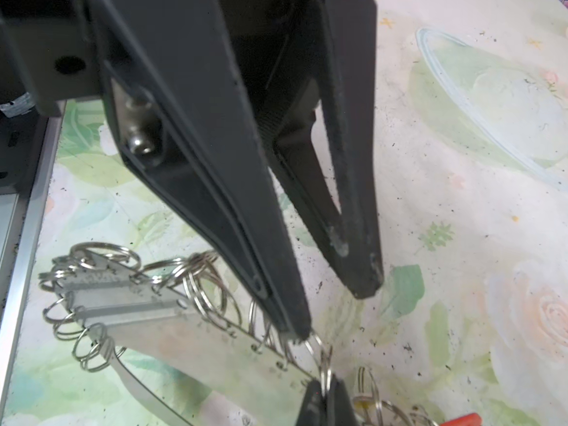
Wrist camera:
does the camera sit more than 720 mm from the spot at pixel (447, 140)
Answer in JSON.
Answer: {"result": false}
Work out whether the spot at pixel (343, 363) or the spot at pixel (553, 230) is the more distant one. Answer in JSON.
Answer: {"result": "spot at pixel (553, 230)"}
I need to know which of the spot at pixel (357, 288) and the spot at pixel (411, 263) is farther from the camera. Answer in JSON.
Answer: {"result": "spot at pixel (411, 263)"}
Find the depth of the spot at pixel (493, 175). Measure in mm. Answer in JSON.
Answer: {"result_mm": 309}
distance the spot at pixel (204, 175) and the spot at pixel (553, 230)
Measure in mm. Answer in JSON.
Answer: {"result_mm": 341}
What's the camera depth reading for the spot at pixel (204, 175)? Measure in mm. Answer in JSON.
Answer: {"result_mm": 74}
